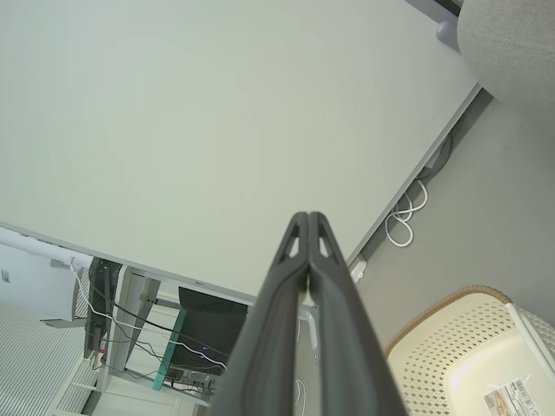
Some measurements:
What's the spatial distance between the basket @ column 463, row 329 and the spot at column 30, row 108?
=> ~102.9 cm
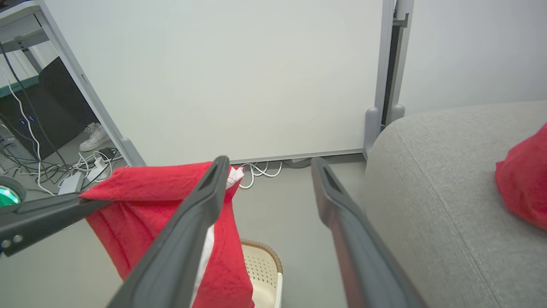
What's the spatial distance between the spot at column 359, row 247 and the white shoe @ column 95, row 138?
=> ~185.9 cm
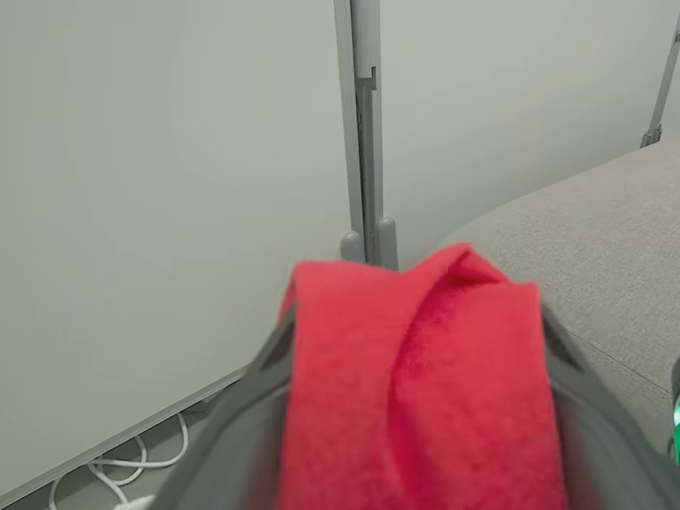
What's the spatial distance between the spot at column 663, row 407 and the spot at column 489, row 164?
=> ~71.2 cm
